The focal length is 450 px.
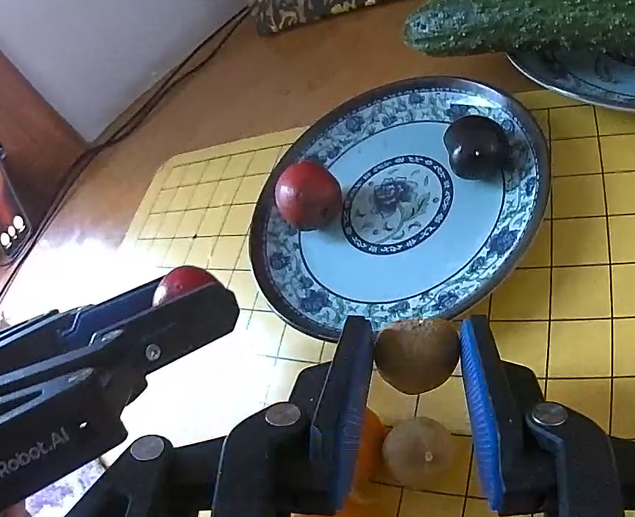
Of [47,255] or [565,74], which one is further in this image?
[47,255]

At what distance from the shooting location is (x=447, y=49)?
0.680ft

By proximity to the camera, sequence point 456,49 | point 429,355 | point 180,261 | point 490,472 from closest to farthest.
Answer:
point 490,472
point 429,355
point 456,49
point 180,261

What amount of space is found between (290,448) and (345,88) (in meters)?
0.263

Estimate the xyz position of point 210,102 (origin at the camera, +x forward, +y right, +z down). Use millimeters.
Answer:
(395, -105, -140)

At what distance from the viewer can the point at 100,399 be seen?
9.6 centimetres

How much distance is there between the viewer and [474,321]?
0.110 m

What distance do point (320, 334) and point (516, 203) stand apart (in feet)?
0.315

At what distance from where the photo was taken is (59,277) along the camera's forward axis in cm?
39.1

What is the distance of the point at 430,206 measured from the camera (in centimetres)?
19.7

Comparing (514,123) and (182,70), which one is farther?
(182,70)

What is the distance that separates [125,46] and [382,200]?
17.30 inches

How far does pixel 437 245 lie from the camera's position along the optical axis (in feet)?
0.607

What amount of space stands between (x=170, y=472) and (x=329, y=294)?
13.3 cm

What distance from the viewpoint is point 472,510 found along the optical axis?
131mm

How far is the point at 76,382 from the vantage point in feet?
0.312

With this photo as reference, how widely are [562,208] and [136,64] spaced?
0.517 meters

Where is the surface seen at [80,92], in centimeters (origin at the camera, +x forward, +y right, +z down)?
(49.1, -31.4, -19.5)

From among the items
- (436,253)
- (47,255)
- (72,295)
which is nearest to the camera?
(436,253)

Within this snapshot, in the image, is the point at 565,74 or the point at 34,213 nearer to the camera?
the point at 565,74

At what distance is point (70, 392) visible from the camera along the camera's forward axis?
3.59 inches

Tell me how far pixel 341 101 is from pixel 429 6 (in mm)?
98

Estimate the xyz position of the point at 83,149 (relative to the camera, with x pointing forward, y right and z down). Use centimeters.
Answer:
(53.3, -32.1, -13.2)
